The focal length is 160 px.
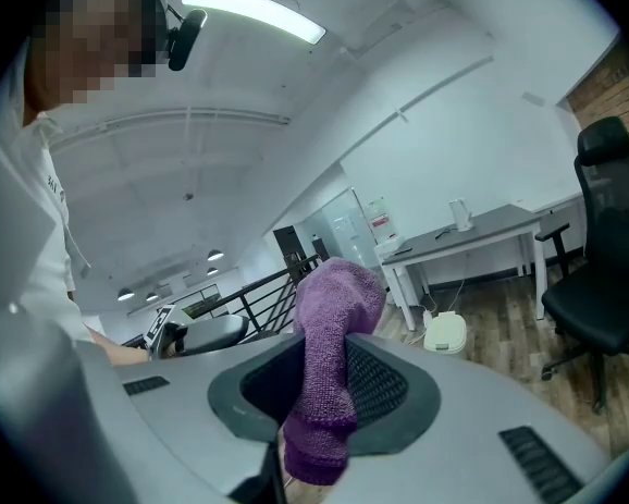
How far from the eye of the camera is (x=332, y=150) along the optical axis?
7.073ft

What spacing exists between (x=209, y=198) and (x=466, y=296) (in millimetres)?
5380

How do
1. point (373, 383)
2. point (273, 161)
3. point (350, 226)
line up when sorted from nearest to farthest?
point (373, 383) < point (273, 161) < point (350, 226)

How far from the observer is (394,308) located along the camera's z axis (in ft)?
6.20

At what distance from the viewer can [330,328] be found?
9.6 cm

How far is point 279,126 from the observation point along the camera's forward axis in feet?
8.39

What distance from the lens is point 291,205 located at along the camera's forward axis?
10.729 feet

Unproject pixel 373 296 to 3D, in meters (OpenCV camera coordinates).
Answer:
(0.044, 0.033, 0.114)

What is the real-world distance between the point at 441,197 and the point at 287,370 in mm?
1994

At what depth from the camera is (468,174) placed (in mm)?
1132

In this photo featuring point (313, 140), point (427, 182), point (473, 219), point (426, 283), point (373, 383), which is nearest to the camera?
point (373, 383)

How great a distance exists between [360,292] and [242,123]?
3.14m

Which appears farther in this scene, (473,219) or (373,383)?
(473,219)

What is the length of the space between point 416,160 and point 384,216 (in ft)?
2.38

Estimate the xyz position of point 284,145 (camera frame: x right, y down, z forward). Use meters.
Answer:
(-0.589, -2.027, 2.791)

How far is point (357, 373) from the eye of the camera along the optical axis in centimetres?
8.2

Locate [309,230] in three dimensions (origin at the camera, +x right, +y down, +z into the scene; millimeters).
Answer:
(-181, -793, 5935)

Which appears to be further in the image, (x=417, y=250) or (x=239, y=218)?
(x=239, y=218)

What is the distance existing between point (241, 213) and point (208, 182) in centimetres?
163.1

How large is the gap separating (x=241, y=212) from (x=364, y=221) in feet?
12.23

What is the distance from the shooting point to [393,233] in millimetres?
1775

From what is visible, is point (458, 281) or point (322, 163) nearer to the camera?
point (458, 281)

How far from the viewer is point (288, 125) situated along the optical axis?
255.7cm
